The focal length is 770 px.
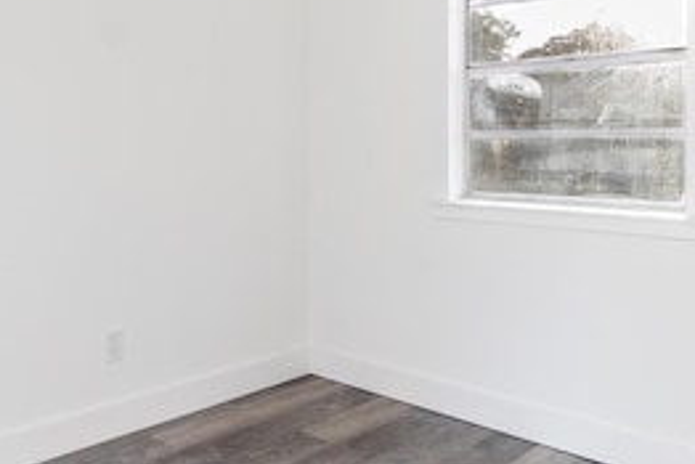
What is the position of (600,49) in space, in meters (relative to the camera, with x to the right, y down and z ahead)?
(0.93, -0.71, 3.04)

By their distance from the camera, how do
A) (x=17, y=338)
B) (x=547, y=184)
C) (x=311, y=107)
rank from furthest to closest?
(x=311, y=107), (x=547, y=184), (x=17, y=338)

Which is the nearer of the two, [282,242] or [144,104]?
[144,104]

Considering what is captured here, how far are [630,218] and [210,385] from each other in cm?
184

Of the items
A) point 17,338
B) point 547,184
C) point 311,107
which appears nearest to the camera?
point 17,338

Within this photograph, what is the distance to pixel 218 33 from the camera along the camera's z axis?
3.34 metres

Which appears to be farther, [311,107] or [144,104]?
[311,107]

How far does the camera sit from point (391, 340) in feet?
12.0

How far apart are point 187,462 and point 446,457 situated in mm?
963

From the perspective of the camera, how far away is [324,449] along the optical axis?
308 centimetres

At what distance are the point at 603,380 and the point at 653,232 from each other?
58cm

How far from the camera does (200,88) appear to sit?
10.8 ft

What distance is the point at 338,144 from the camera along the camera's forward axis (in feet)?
12.2

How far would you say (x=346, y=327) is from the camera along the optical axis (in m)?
3.82

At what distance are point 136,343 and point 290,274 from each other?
3.10 ft

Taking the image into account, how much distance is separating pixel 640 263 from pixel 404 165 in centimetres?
103

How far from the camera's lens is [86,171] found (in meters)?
2.87

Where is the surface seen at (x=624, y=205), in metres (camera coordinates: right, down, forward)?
(0.99, -0.12, 3.04)

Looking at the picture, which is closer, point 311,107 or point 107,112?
point 107,112

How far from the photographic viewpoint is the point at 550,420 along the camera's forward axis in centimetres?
319

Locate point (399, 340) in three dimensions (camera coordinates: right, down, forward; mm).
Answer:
(203, 469, 3622)

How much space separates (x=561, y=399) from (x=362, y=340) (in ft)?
3.11

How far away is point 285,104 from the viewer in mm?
3720
